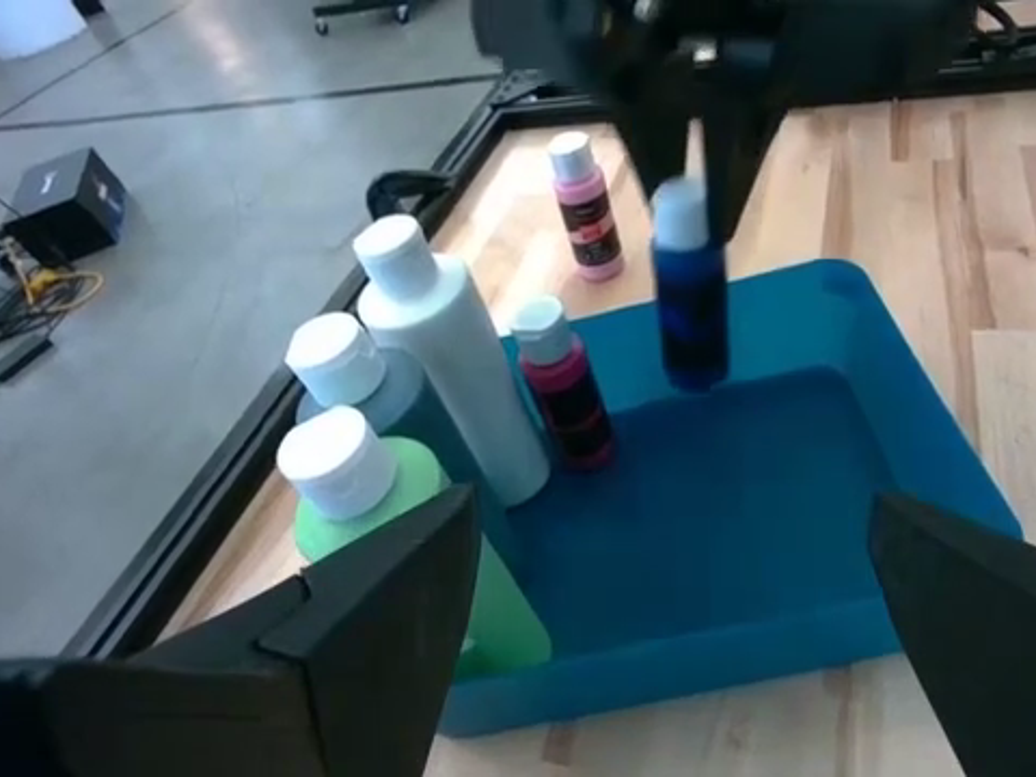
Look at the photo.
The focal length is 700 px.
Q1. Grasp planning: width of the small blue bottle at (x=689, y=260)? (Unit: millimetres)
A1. 30 mm.

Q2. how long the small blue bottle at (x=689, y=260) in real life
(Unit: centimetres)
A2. 10.0 cm.

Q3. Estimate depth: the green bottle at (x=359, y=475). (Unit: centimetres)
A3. 20.1 cm.

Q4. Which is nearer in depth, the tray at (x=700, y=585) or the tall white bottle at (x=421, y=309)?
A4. The tall white bottle.

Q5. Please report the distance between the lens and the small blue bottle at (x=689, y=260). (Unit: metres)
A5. 0.296 m.

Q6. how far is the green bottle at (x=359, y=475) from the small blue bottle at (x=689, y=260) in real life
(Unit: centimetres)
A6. 16.3 cm.

